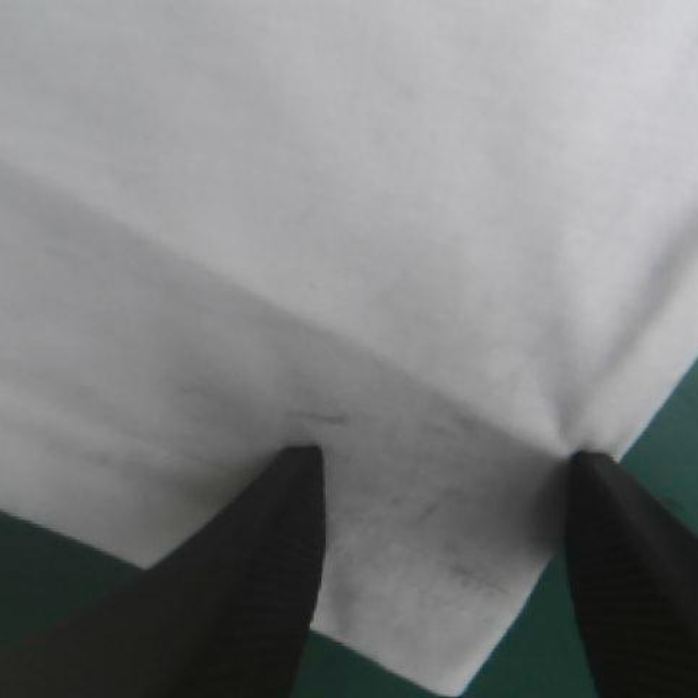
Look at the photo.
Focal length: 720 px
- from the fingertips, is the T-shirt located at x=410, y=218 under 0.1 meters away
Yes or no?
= Yes.
